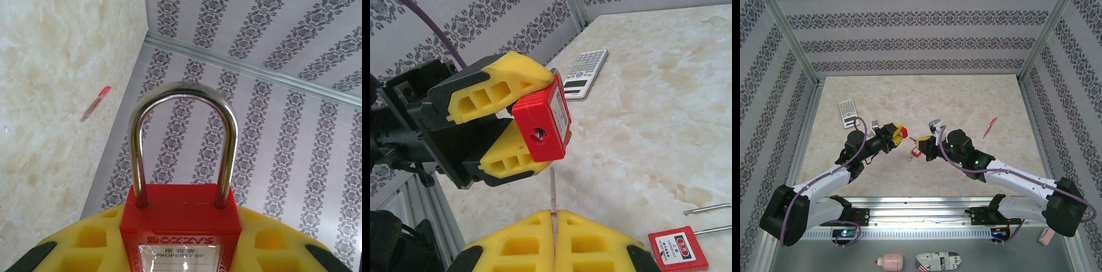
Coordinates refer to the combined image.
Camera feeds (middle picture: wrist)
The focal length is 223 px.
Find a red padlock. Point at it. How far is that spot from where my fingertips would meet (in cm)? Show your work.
Where the fingertips would meet: at (552, 222), depth ≈ 9.3 cm
Red padlock: at (542, 127), depth ≈ 12.2 cm
Ahead = object depth - fingertip depth = 12.2 - 9.3 = 2.9 cm
Right of the fingertips ≈ -0.5 cm
Down from the fingertips ≈ -4.1 cm
Total distance = √(ahead² + right² + down²) = √(2.9² + (-0.5)² + (-4.1)²) = 5.0 cm
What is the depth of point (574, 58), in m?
0.629
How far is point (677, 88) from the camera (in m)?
0.386
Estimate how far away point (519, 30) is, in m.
0.685
